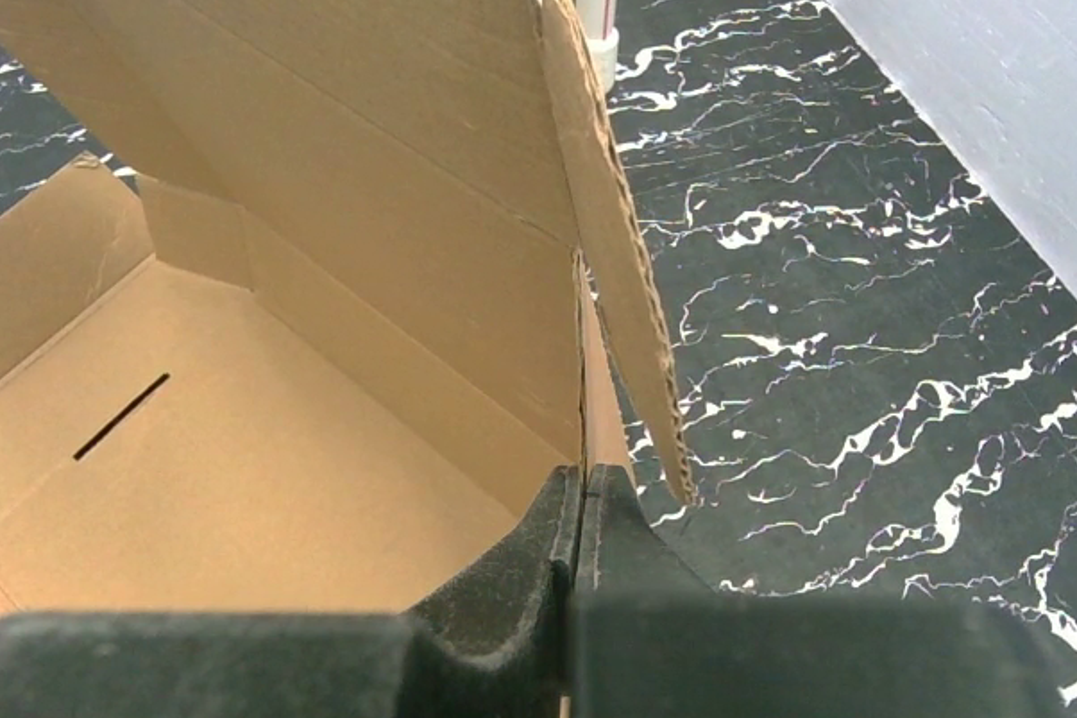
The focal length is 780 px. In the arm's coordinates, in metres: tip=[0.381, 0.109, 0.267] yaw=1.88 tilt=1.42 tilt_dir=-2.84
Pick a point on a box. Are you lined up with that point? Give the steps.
Box: pixel (238, 378)
Spot straight below the gripper: (552, 702)
Gap right in the image ~ -0.179 m
Gap up in the image ~ 0.163 m
Image right, in the arm's axes = (cos(yaw), sin(yaw)) = (cos(1.88), sin(1.88)) = (-0.304, 0.953)
Image up, in the arm's axes = (-sin(yaw), cos(yaw)) = (-0.953, -0.304)
Move = gap right * image right + gap up * image up = -0.179 * (-0.304, 0.953) + 0.163 * (-0.953, -0.304) = (-0.101, -0.220) m
Target = tip + move = (0.381, 0.109) + (-0.101, -0.220) = (0.280, -0.111) m
Length of the move = sqrt((-0.101)**2 + (-0.220)**2) = 0.242 m
Lined up (within 0.02 m)? 0.242 >= 0.02, so no
